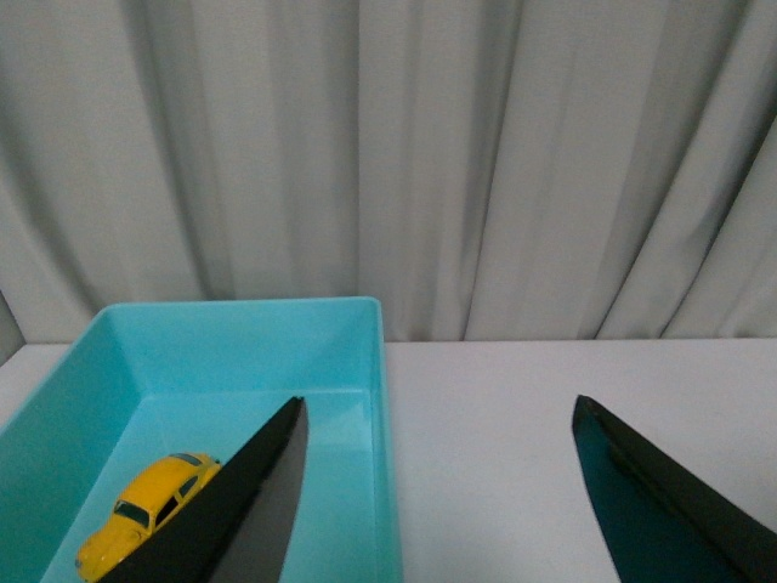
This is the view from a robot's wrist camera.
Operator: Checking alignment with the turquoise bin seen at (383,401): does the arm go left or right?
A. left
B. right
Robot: A
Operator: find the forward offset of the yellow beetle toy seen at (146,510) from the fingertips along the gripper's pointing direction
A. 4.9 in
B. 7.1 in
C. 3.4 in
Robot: A
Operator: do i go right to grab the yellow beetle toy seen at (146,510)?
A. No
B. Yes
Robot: A
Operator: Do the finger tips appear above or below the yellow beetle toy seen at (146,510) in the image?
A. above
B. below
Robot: A
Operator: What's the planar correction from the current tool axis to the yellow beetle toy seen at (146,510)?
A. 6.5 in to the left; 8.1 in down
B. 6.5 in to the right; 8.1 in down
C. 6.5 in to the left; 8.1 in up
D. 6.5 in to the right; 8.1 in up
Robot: A
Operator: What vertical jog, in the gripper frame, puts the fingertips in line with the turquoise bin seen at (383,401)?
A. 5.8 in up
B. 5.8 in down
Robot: B
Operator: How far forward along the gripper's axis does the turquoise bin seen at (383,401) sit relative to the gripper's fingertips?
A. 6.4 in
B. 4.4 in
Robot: A
